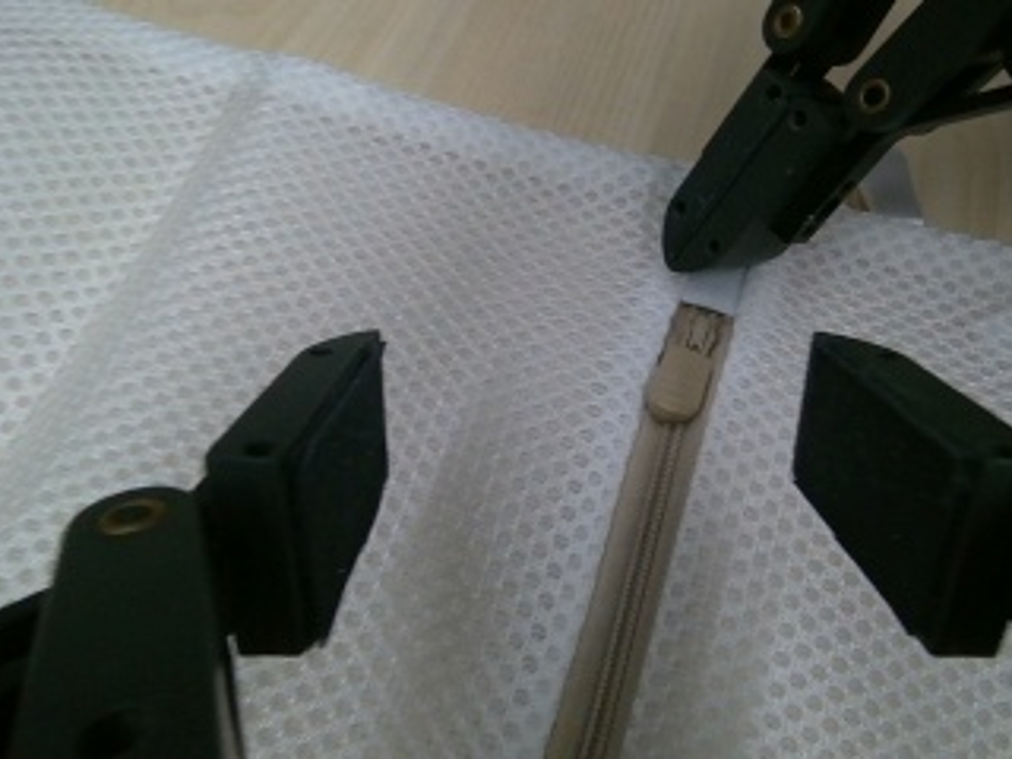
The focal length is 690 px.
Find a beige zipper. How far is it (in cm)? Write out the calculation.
Position in the image: (678, 387)
Edge pixels: (611, 528), (672, 544)
Apparent span = √((672 − 611)² + (544 − 528)²) = 63 px
Actual span ≈ 1.2 cm
Distance from the camera = focal length × actual span / apparent span = 690 × 1.2 / 63 = 13.1 cm
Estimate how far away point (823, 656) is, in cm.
12.4
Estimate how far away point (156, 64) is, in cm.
16.1
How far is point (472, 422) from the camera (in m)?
0.134
